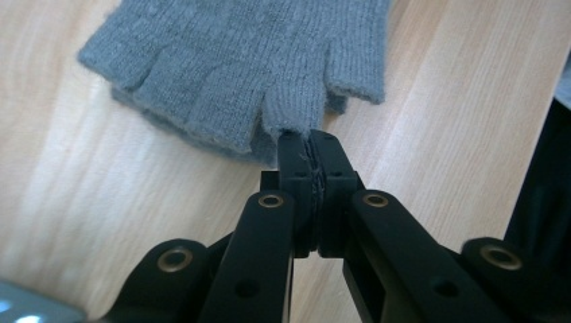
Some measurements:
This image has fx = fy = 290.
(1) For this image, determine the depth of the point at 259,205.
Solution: 7 centimetres
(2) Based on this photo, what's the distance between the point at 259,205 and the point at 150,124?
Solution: 11 centimetres
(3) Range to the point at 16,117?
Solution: 15 centimetres
